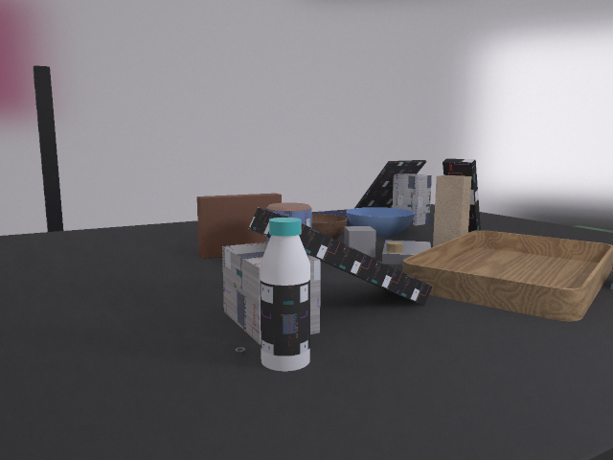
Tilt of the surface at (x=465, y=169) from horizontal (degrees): 70
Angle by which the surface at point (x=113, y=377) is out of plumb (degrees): 90
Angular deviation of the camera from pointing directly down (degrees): 80
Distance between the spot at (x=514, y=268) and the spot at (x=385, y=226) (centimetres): 33
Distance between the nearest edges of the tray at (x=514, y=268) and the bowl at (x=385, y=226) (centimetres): 17
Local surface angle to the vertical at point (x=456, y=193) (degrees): 0
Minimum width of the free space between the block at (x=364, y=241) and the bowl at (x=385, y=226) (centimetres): 13
